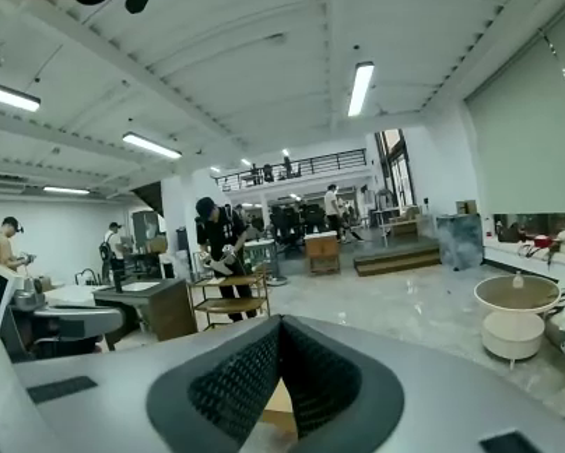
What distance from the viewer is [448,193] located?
3.202 meters

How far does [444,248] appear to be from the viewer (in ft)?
9.395

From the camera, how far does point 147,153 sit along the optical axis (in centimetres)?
365.0

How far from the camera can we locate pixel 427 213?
13.172 feet

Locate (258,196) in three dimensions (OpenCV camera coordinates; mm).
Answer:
(-601, -736, 5110)

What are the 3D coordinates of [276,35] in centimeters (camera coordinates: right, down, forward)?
(-6.5, -178.6, 155.1)

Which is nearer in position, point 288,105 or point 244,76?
point 244,76

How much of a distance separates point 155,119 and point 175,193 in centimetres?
230.9

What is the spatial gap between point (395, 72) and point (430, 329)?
9.871 feet

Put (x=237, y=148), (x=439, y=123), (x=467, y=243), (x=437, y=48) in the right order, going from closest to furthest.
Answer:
(x=437, y=48) → (x=467, y=243) → (x=439, y=123) → (x=237, y=148)

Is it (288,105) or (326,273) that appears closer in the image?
(288,105)

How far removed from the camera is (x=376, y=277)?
10.413 ft

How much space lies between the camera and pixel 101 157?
3.229m

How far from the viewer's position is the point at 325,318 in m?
2.218

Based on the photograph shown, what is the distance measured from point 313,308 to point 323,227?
7.924 ft

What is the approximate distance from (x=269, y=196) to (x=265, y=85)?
2959mm

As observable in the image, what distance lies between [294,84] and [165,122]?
1.949m

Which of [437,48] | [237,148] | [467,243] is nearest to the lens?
[437,48]

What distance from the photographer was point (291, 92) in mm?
2577

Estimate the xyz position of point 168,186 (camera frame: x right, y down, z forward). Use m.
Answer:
(-2.700, -0.922, 4.600)

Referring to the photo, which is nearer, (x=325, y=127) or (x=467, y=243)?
(x=467, y=243)

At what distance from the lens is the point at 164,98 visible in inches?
75.64

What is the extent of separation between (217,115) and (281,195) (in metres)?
2.607
